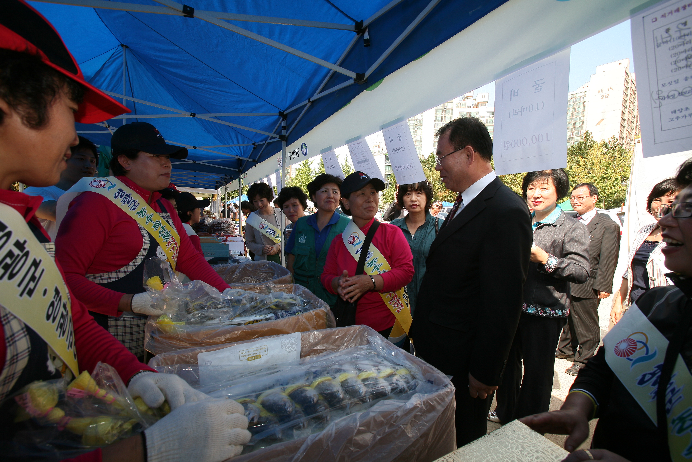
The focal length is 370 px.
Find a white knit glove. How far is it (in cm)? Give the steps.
Pixel: (163, 389)
Edge pixels: (129, 384), (208, 397)
Span in the image = sqrt((208 - 129)**2 + (397 - 384)**2) = 80 px
Actual span ~ 17.4 cm
Depth = focal length * actual span / span in the image = 370 * 17.4 / 80 = 80.5 cm
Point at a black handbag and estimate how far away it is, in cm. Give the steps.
Pixel: (350, 307)
Edge pixels: (340, 326), (375, 221)
Span in the image = sqrt((375 - 340)**2 + (326 - 221)**2) = 111 px
Actual span ~ 48.8 cm
Depth = focal length * actual span / span in the image = 370 * 48.8 / 111 = 162.7 cm
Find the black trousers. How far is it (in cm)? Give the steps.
Pixel: (457, 367)
Edge pixels: (425, 320), (479, 436)
Span in the image = sqrt((479 - 425)**2 + (436 - 320)**2) = 128 px
Actual span ~ 44.4 cm
Depth = focal length * actual span / span in the image = 370 * 44.4 / 128 = 128.3 cm
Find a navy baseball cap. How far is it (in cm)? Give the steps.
Pixel: (144, 140)
Edge pixels: (113, 133), (187, 151)
Span in the image = sqrt((187 - 113)**2 + (151 - 133)**2) = 76 px
Actual span ~ 26.5 cm
Depth = focal length * actual span / span in the image = 370 * 26.5 / 76 = 129.0 cm
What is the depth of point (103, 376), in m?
0.774
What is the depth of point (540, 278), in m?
1.781
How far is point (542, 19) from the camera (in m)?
1.076
